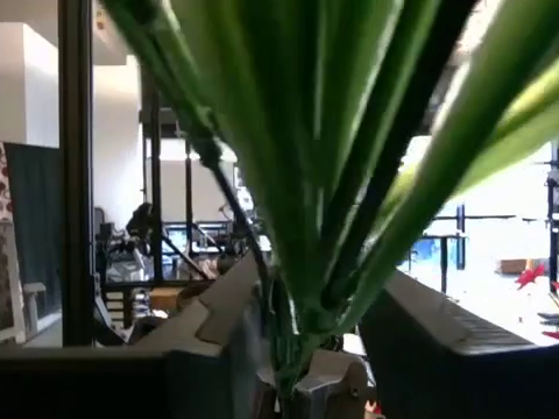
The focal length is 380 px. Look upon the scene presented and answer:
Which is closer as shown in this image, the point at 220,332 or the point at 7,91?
the point at 220,332

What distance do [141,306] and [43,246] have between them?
2.32 metres

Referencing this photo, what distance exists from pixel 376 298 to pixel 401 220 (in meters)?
0.02

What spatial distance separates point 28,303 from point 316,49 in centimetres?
276.9

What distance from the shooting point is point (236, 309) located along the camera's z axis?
70 millimetres

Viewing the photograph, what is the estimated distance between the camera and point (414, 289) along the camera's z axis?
0.08 m

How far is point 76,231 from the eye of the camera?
54.1 centimetres

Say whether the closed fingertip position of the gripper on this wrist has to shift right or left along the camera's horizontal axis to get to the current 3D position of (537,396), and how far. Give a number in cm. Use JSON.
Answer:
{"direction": "right", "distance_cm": 1.7}

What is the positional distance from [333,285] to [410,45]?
5.0 centimetres

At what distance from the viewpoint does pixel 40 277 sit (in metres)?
3.34

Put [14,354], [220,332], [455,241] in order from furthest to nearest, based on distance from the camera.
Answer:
[455,241] > [220,332] > [14,354]

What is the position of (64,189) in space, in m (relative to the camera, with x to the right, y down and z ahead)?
(-0.308, -0.029, 0.540)

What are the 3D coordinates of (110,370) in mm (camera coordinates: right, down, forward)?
(-15, 14, 34)

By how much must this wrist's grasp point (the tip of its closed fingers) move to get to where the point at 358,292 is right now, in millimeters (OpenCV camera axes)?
(6, 0, -27)

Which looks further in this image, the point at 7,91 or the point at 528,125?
the point at 7,91

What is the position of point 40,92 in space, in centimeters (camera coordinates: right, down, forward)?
(-232.8, -113.8, 364.9)

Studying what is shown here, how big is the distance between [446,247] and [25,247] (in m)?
4.37

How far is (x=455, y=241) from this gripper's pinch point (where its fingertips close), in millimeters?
4818

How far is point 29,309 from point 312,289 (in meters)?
2.75

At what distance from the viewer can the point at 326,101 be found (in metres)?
0.06

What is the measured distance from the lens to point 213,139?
7.7cm

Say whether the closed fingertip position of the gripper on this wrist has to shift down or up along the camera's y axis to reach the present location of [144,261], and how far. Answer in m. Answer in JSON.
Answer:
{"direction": "down", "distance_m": 0.251}

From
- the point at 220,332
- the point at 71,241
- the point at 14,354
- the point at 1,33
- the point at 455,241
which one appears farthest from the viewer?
the point at 455,241

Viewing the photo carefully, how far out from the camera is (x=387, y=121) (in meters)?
0.07

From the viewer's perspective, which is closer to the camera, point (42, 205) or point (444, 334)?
point (444, 334)

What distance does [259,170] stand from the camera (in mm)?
72

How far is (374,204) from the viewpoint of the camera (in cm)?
7.3
